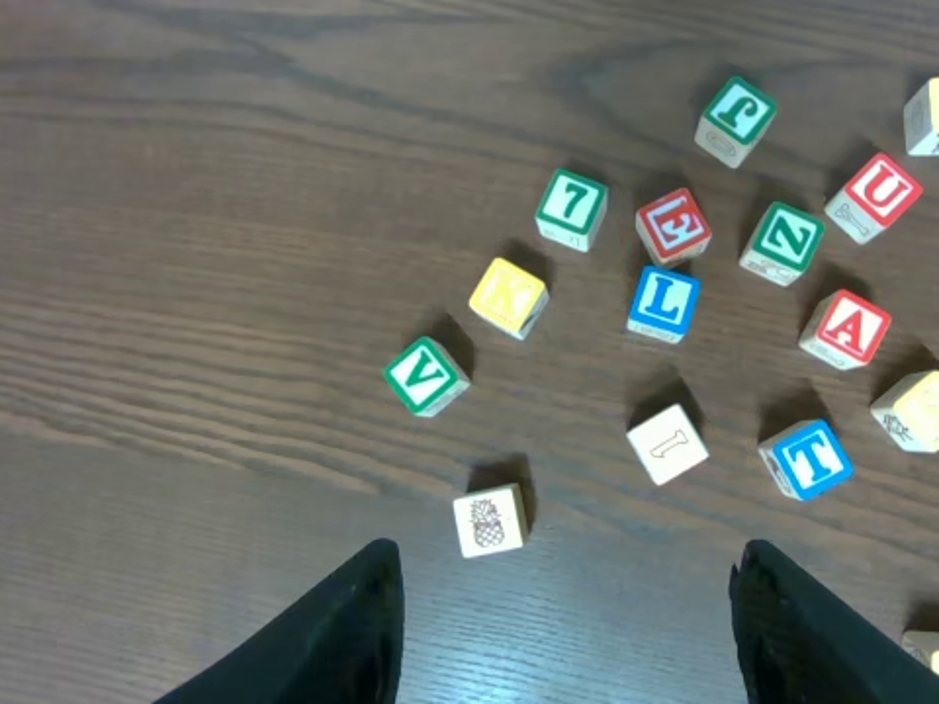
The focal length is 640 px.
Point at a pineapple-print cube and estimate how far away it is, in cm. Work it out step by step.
Pixel: (490, 511)
Edges: (456, 529), (525, 513)
Apparent span = √((525 - 456)² + (529 - 513)²) = 71 px
Actual span ≈ 3.5 cm
Distance from the camera = focal length · actual span / apparent span = 640 · 3.5 / 71 = 31.5 cm
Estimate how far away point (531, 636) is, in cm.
33.4
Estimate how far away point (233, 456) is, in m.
0.356
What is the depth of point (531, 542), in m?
0.340
